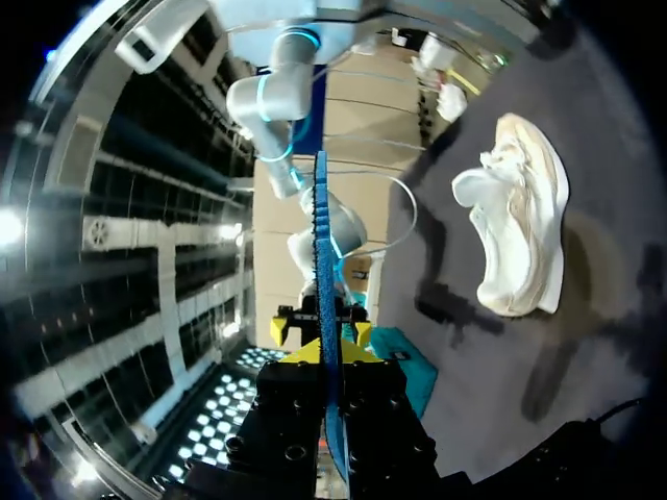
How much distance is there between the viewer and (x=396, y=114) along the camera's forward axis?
2094mm

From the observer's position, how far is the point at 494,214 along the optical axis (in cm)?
23.7

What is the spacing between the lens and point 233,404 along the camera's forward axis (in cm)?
537.1

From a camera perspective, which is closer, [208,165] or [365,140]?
[365,140]

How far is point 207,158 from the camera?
520.4 cm

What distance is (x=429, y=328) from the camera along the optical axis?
0.54 m

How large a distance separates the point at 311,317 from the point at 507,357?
1.082ft

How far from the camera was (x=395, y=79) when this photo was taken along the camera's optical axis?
1523 millimetres

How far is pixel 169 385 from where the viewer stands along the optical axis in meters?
4.11

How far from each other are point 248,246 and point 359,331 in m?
7.47

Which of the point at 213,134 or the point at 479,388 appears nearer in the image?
the point at 479,388

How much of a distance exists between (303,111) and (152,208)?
17.402 ft

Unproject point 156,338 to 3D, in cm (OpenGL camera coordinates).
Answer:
(-441.1, -209.2, -397.1)

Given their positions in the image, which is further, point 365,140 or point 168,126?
point 168,126

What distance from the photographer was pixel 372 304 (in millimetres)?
1684

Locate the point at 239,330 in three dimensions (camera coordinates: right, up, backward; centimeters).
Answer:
(-358.8, -293.6, -769.0)

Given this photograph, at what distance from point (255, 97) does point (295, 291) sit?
2338mm

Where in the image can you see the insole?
[324, 261]
